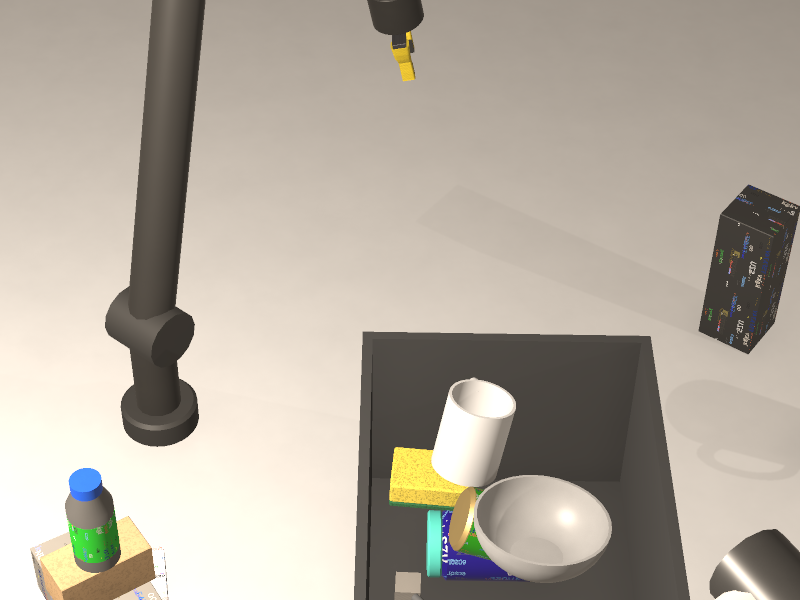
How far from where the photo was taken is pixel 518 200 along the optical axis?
225.5cm

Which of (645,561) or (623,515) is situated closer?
(645,561)

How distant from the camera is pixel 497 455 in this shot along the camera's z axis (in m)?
1.675

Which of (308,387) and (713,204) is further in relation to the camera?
(713,204)

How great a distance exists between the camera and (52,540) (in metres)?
1.697

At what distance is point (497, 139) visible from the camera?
2.355 m

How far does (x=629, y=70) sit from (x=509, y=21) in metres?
0.214

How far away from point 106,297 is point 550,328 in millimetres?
557

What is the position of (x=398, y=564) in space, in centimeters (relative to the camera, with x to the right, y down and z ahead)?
(-0.2, 28.3, 179.2)

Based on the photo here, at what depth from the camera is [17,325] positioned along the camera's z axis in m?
2.061

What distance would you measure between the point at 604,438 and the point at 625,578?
0.155 m

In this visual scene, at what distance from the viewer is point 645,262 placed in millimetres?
2165

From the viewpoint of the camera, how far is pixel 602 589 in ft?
5.810

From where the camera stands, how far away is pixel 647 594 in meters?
1.671

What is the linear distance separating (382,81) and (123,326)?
776mm

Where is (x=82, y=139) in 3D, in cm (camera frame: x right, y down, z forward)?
(-44.4, -22.4, 234.1)

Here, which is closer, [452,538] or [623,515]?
[452,538]
